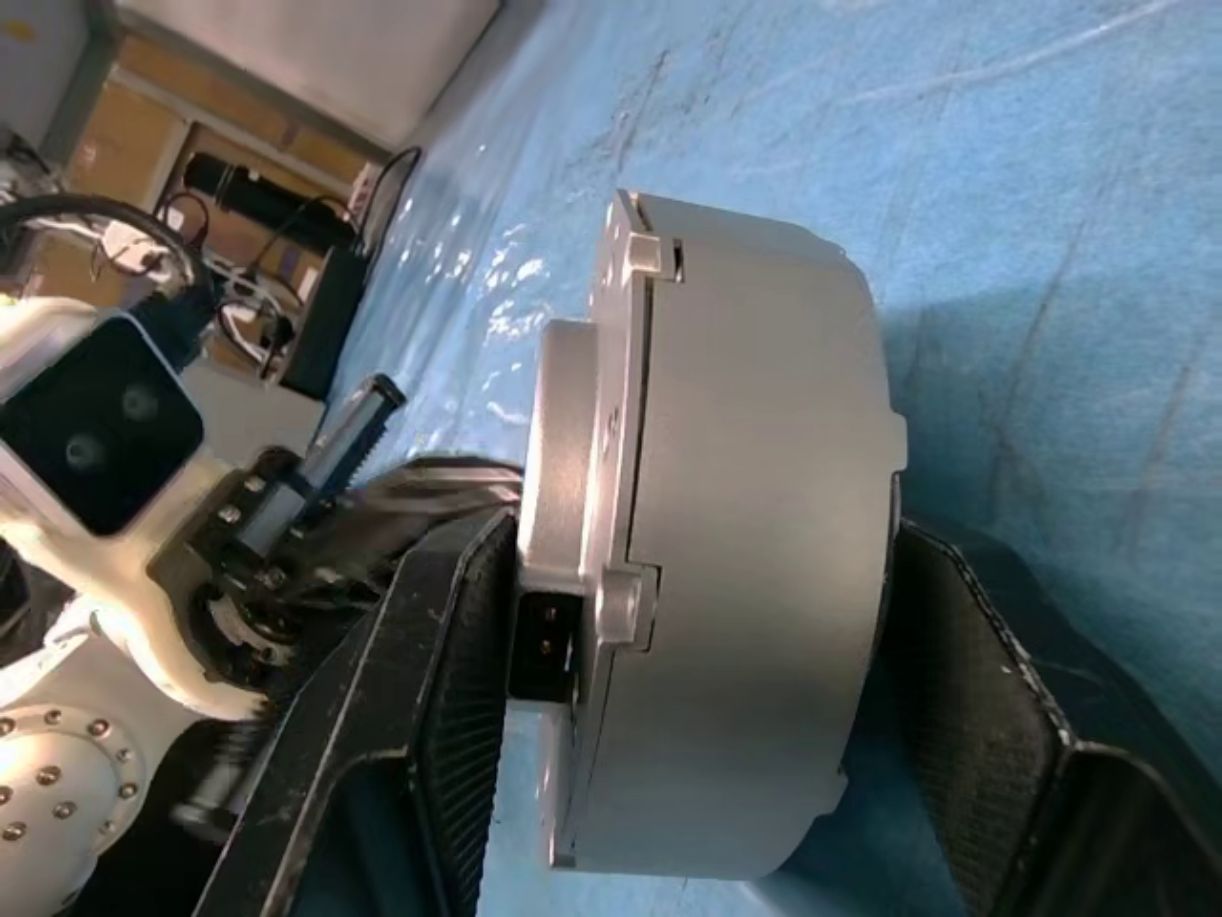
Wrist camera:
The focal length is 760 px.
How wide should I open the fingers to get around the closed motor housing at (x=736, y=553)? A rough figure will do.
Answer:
I'd put it at 4 cm.
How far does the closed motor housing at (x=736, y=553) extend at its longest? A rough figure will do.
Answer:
Estimated 9 cm.
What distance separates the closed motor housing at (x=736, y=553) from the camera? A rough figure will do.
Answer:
Estimated at 7 cm.
